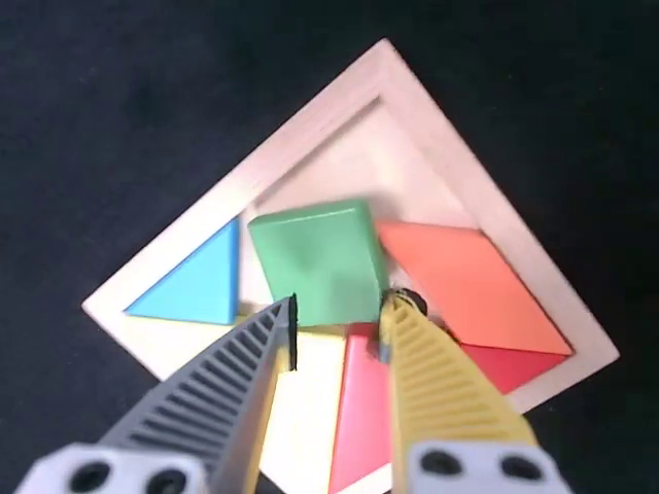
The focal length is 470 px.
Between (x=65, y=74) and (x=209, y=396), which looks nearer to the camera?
(x=209, y=396)

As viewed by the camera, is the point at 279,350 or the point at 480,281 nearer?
the point at 279,350

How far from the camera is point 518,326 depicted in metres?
0.140

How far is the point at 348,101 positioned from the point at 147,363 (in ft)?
0.335

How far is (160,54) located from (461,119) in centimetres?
8.0

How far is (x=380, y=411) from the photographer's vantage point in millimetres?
152

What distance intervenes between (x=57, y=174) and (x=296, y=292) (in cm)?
7.6

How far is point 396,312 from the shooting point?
11.8 centimetres

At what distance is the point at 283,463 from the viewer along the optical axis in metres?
0.162

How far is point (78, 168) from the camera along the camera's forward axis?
0.133 m

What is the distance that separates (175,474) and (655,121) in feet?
0.444

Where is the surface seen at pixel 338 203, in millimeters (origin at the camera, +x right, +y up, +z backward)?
(6, 11, -131)

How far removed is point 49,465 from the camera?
6.9cm

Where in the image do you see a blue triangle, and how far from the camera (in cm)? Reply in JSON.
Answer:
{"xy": [191, 289], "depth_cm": 13.9}

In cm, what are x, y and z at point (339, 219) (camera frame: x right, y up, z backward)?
(0.6, 0.6, -12.7)

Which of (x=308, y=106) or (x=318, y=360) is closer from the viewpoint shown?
(x=308, y=106)

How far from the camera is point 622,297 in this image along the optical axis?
0.139 meters

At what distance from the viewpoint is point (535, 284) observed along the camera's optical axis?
0.135m
